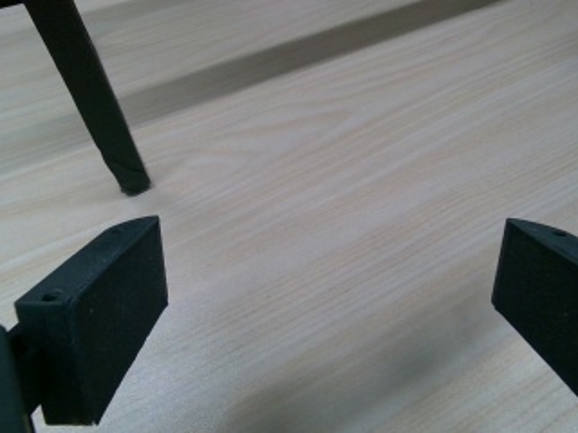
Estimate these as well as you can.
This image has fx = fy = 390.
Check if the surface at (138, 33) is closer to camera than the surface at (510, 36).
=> No.
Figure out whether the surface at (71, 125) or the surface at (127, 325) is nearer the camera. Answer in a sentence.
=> For the surface at (127, 325) versus the surface at (71, 125), closer to the camera is the surface at (127, 325).
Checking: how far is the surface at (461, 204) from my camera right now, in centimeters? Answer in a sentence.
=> The distance from the camera to the surface at (461, 204) is 21.8cm.
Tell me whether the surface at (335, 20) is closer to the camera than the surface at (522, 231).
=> No.
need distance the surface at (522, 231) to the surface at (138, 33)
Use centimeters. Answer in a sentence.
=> The estimated distance from the surface at (138, 33) to the surface at (522, 231) is 43.3cm.
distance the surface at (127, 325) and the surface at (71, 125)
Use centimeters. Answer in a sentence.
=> The 3D distance between the surface at (127, 325) and the surface at (71, 125) comes to 27.5cm.
